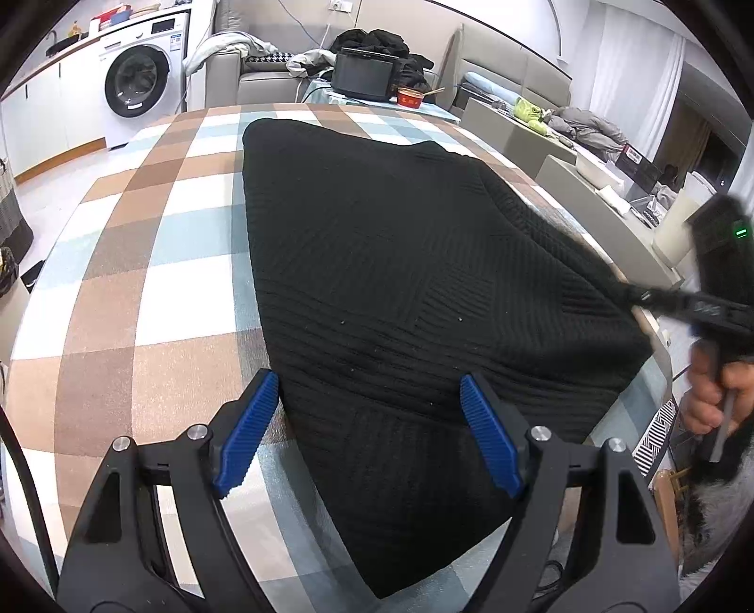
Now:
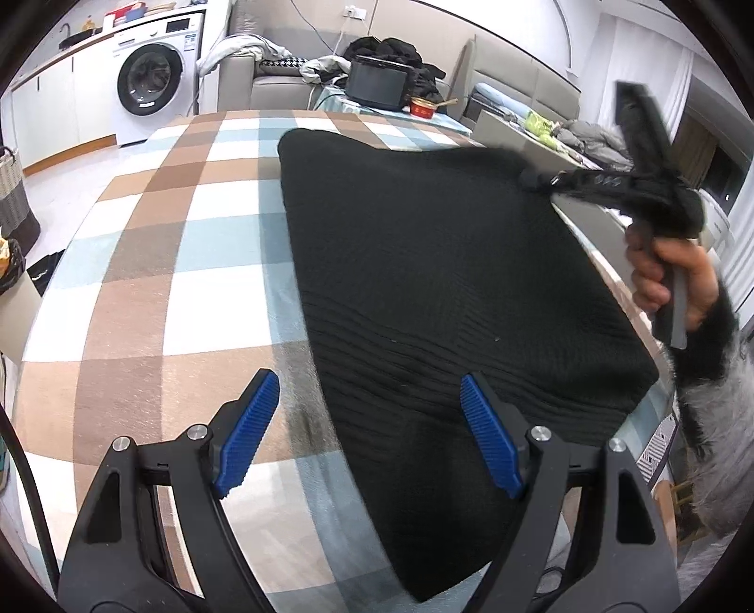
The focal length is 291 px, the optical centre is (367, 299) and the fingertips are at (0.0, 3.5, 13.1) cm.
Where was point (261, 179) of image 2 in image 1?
[237, 172]
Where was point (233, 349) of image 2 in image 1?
[200, 337]
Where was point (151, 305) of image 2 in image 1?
[126, 299]
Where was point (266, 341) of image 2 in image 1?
[231, 329]
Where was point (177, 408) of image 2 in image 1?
[146, 397]
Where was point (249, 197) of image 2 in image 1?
[224, 190]
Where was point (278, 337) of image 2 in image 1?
[243, 324]
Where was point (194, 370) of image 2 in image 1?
[163, 360]
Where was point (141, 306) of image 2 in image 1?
[117, 300]
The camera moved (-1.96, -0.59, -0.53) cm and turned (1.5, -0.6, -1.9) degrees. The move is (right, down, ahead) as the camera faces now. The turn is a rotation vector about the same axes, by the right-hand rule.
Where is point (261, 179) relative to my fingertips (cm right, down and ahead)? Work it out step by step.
In image 1: (237, 172)
Lens distortion: too large to triangulate
Depth: about 28.7 cm
Right of the camera: about -11.7 cm
Down from the camera: about -13.2 cm
Offset = (right, down, depth) - fingertips = (-11.7, -13.2, 28.7) - (0.0, 3.5, 13.1) = (-11.7, -16.7, 15.6) cm
Between the fingers? no
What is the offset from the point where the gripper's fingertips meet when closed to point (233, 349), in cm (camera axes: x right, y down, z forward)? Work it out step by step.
In image 1: (200, 337)
Lens distortion: too large to triangulate
Depth: about 15.7 cm
Right of the camera: about -7.9 cm
Down from the camera: about 2.9 cm
Offset = (right, down, depth) - fingertips = (-7.9, 2.9, 15.7) - (0.0, 3.5, 13.1) = (-7.9, -0.6, 2.6) cm
Between the fingers? no
